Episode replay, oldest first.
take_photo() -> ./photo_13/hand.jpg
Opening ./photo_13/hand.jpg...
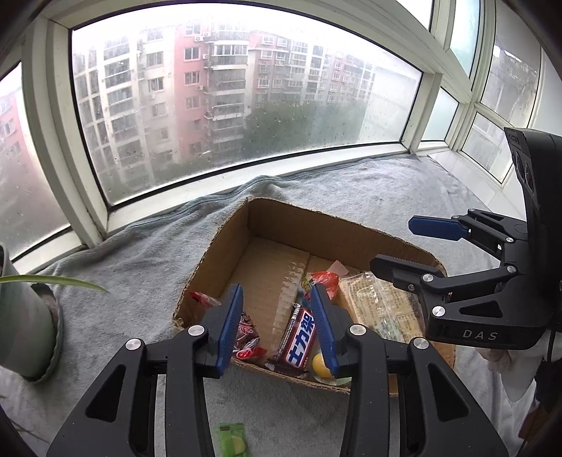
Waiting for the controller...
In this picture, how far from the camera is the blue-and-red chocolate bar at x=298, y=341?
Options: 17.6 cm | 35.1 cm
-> 17.6 cm
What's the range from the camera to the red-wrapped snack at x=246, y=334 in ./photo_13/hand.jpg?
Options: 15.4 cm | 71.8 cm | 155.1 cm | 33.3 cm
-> 15.4 cm
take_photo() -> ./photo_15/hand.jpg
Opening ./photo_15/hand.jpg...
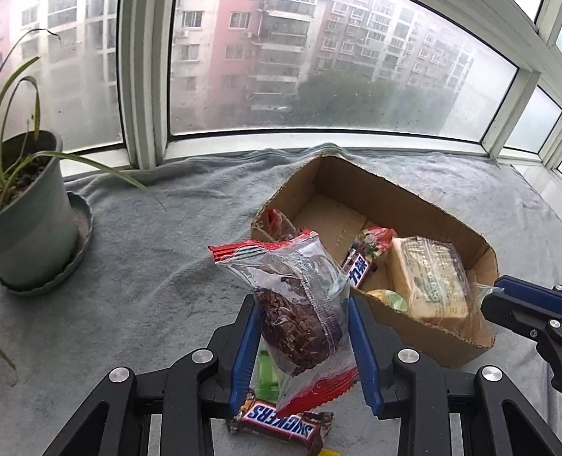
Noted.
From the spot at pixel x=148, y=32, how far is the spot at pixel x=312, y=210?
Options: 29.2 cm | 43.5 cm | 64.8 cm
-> 29.2 cm
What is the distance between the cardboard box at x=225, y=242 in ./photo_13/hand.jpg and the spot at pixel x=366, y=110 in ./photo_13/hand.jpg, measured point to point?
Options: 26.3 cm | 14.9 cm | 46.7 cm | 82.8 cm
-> 46.7 cm
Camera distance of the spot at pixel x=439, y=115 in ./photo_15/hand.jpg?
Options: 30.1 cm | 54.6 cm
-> 54.6 cm
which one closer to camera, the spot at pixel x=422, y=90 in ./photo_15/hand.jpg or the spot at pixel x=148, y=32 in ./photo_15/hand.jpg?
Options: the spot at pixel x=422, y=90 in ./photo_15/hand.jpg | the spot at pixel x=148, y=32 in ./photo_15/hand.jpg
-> the spot at pixel x=148, y=32 in ./photo_15/hand.jpg
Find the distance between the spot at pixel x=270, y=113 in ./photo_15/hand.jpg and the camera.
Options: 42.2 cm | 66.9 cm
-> 42.2 cm
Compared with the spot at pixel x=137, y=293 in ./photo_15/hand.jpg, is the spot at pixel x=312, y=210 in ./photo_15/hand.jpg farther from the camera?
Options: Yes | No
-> Yes
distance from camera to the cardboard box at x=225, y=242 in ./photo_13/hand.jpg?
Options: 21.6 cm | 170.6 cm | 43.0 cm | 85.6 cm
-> 21.6 cm
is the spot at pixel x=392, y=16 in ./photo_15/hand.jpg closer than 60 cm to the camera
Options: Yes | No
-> Yes
